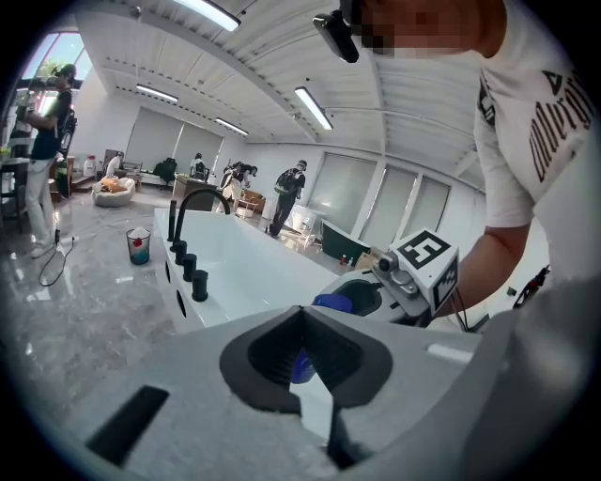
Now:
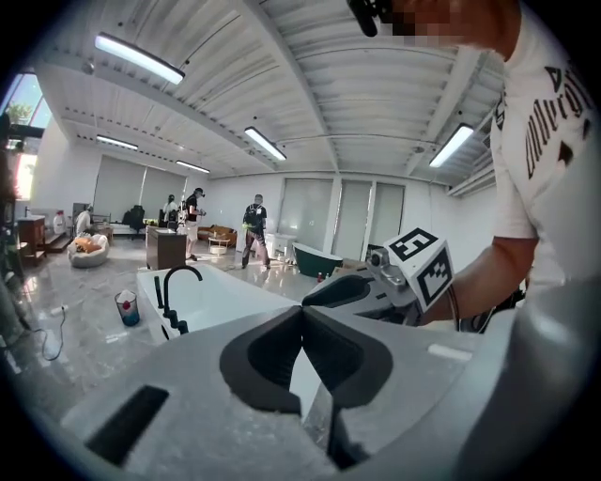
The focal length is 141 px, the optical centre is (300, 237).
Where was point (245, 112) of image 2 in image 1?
[297, 72]
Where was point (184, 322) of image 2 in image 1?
[193, 256]
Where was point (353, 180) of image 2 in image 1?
[398, 168]
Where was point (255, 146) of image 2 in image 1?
[302, 110]
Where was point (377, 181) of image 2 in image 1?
[423, 174]
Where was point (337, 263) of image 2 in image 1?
[365, 249]
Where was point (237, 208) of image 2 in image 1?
[269, 175]
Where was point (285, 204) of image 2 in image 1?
[320, 179]
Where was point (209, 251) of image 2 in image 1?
[235, 211]
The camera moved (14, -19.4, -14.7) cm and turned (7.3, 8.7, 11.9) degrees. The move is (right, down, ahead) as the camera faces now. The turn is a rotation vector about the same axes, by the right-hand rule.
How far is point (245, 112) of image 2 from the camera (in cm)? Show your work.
Same point in image 1: (297, 72)
Lens distortion: too large to triangulate
Depth by eye ≈ 185.1 cm
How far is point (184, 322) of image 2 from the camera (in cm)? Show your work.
Same point in image 1: (193, 256)
Lens distortion: too large to triangulate
Depth by eye ≈ 46.8 cm
